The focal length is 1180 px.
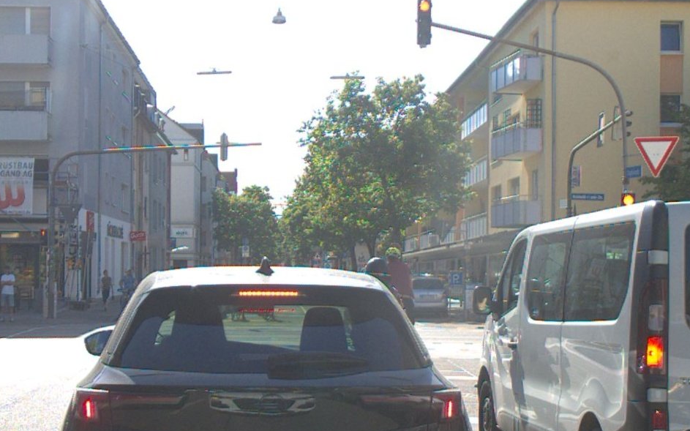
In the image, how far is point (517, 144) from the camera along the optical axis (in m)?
48.3

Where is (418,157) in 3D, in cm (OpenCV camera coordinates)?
(328, -244, 5291)

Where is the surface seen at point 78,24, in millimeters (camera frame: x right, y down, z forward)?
(-10539, -7209, 46764)

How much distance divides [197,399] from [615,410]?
317cm

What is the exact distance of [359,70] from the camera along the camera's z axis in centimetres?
5714

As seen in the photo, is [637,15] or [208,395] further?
[637,15]

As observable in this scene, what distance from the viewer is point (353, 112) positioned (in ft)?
184

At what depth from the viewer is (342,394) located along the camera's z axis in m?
4.49

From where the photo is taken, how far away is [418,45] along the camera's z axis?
22.6 m

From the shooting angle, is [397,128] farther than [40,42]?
Yes

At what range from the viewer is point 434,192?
54.6 meters

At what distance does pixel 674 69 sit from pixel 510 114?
8.73 metres

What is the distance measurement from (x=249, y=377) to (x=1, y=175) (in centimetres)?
4132

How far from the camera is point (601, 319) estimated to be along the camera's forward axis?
7104 millimetres

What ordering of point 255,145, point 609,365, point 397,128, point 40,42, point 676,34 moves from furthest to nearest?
point 397,128 → point 676,34 → point 40,42 → point 255,145 → point 609,365

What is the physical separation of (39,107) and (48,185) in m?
8.78

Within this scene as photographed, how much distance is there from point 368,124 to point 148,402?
51387 millimetres

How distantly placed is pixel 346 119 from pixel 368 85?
332 centimetres

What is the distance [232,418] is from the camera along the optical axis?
4483mm

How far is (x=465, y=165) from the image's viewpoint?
58220mm

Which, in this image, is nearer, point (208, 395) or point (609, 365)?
point (208, 395)

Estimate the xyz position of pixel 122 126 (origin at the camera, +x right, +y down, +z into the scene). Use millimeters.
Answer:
(-11161, -4256, 59041)

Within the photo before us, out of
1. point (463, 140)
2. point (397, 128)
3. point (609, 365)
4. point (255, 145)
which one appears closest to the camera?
point (609, 365)
